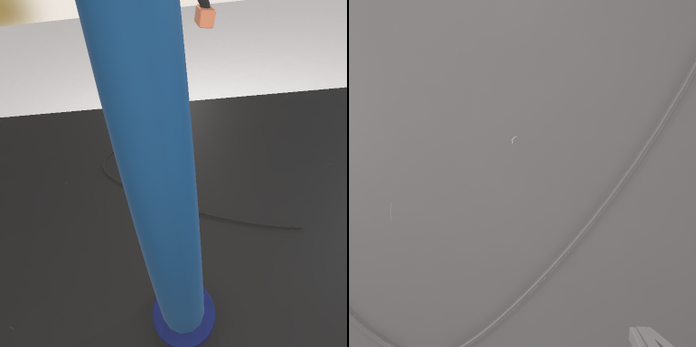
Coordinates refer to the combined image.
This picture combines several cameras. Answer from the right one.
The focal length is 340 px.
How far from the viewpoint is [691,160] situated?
1.014ft

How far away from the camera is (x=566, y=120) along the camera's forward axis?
29.6 centimetres

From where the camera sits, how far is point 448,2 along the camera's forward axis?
27.3 centimetres

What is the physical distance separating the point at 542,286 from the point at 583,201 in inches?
3.51

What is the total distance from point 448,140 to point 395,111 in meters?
0.050

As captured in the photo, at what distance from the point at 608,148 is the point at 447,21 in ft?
0.562

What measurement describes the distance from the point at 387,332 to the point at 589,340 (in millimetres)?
194

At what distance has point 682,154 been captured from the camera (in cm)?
30.7

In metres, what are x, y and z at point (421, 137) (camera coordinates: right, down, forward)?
(-0.087, -0.031, 0.290)

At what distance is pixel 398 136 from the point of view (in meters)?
0.289

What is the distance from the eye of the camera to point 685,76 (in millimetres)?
295

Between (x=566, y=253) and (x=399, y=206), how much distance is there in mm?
156

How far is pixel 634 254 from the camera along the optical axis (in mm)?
322

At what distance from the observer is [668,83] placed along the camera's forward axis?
0.970ft

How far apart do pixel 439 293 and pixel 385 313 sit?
0.183ft

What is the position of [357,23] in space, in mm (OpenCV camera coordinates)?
(-133, -122, 271)

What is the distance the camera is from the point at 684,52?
29.2 cm

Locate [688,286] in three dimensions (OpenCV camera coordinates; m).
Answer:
(0.154, 0.106, 0.331)
